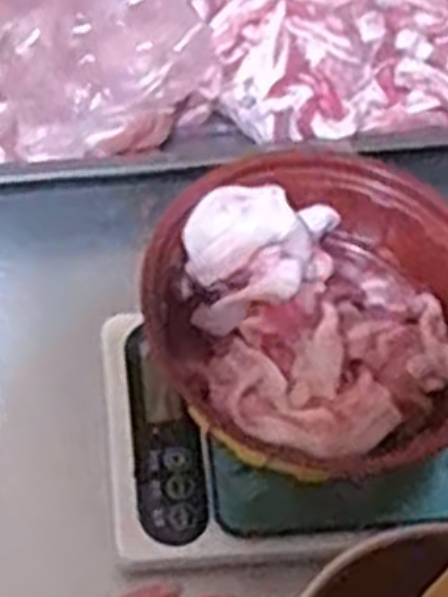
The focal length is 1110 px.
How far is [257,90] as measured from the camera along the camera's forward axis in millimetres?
632

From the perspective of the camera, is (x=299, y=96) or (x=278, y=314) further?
(x=299, y=96)

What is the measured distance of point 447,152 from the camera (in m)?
0.70

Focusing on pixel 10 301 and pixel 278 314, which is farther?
pixel 10 301

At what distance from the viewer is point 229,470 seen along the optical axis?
0.54 meters

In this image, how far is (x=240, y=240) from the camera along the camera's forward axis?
547 millimetres

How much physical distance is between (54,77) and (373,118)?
18.3 cm

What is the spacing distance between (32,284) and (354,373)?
0.21 meters

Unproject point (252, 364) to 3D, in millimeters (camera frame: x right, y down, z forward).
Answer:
(14, 31, 531)

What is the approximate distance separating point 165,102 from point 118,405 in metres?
0.18

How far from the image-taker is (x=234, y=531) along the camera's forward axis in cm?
53.6

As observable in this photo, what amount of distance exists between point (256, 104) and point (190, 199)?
0.10 m

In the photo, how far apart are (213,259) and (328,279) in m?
0.07

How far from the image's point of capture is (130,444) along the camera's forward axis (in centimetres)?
55.5

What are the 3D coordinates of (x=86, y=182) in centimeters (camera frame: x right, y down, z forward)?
(-7.9, -6.7, 62.9)

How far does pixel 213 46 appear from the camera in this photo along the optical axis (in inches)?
25.35

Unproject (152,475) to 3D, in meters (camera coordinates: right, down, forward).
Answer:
(-0.035, 0.087, 0.548)

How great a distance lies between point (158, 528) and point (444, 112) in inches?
11.34

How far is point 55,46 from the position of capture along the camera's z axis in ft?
1.96

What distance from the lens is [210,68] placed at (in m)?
0.65
